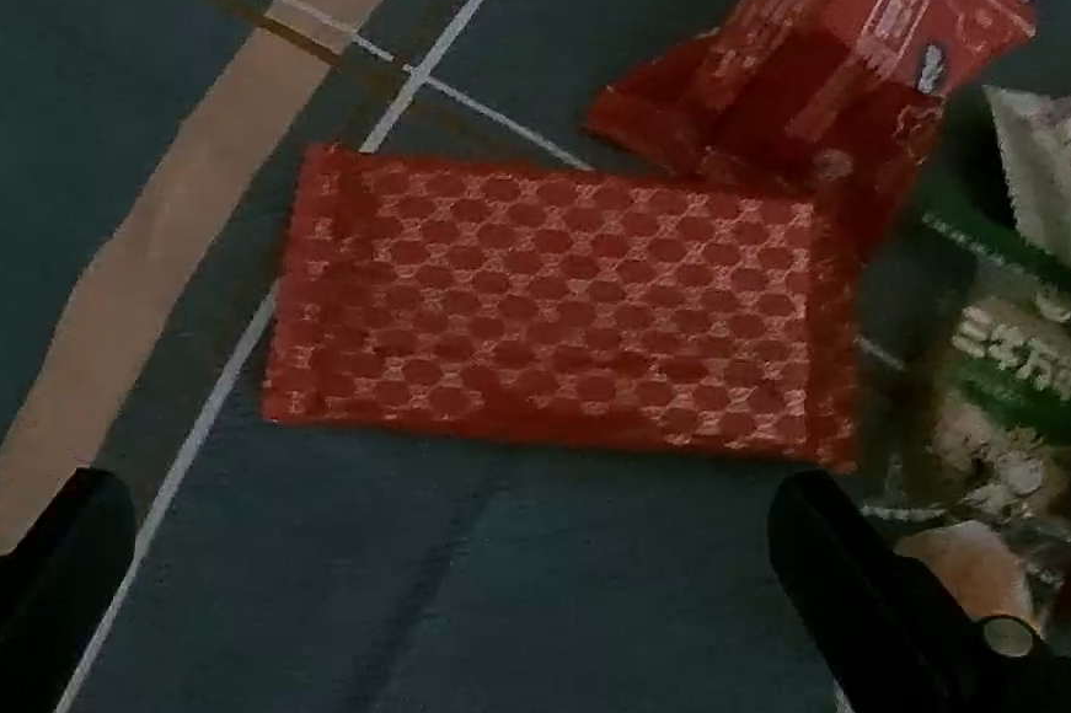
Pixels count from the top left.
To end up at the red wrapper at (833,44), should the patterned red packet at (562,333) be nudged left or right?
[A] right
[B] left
A
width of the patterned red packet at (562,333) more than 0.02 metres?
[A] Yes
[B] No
A
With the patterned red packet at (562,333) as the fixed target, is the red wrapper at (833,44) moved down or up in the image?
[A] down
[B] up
A
